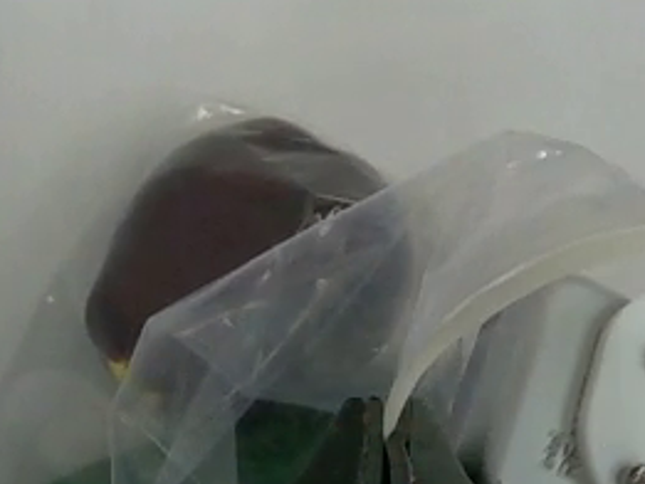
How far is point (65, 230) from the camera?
287 millimetres

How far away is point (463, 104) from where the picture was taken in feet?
1.16

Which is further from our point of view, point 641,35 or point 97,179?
point 641,35

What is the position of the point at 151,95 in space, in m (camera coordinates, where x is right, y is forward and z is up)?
(-0.053, 0.307, 0.045)

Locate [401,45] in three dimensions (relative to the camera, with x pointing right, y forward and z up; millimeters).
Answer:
(29, 348, 70)

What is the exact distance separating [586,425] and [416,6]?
24.7 cm

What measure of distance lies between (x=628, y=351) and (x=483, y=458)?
0.089ft

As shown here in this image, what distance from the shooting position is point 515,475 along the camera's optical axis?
0.427ft

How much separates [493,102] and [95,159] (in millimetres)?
149

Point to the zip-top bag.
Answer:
(248, 337)

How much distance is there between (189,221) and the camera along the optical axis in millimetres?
264

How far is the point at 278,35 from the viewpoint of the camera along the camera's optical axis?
0.33m

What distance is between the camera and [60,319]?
0.28 metres

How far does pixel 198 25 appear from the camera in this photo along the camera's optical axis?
318 millimetres

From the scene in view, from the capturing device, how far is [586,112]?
14.85 inches

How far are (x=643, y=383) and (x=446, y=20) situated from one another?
243 mm
